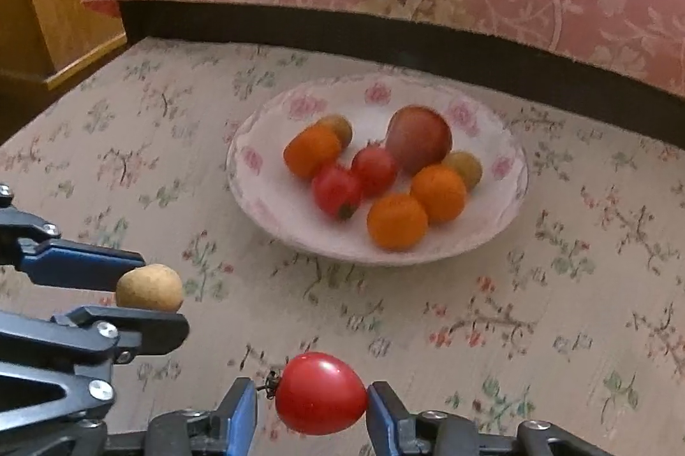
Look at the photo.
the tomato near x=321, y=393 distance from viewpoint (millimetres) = 137
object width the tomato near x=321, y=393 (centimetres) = 2.7
